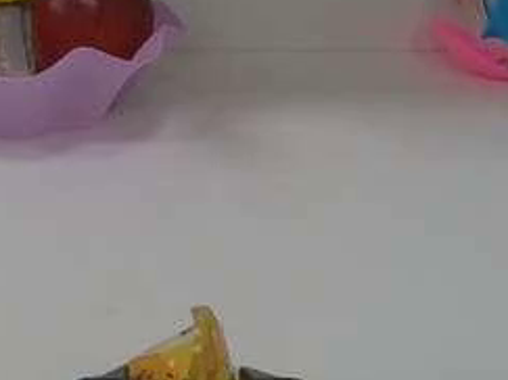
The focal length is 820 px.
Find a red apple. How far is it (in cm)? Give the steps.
Location: (84, 5)
Edge pixels: (35, 20), (151, 3)
Span in the image = √((151 - 35)² + (20 - 3)²) = 117 px
Physical span ≈ 7.0 cm
Depth = focal length × physical span / span in the image = 820 × 7.0 / 117 = 49.1 cm
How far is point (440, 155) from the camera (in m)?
0.477
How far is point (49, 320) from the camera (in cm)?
31.9
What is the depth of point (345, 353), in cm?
30.7
